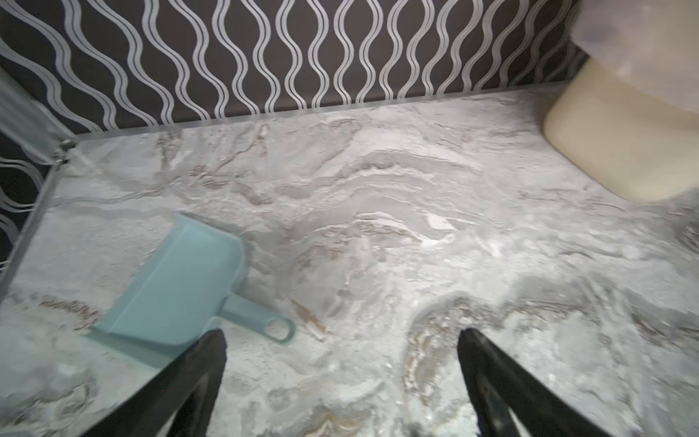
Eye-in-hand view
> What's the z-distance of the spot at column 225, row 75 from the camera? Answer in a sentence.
The range from the camera to the spot at column 225, row 75 is 37.4 cm.
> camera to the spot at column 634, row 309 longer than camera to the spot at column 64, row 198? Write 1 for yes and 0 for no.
0
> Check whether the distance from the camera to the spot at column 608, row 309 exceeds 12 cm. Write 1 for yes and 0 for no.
1
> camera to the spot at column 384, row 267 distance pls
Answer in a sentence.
Seen from the camera, the spot at column 384, row 267 lies at a depth of 27.4 cm.
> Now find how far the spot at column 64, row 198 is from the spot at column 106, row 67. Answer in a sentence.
distance from the spot at column 106, row 67 to the spot at column 64, row 198 is roughly 17.2 cm
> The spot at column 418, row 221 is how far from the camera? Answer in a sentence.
The distance between the camera and the spot at column 418, row 221 comes out to 30.6 cm.
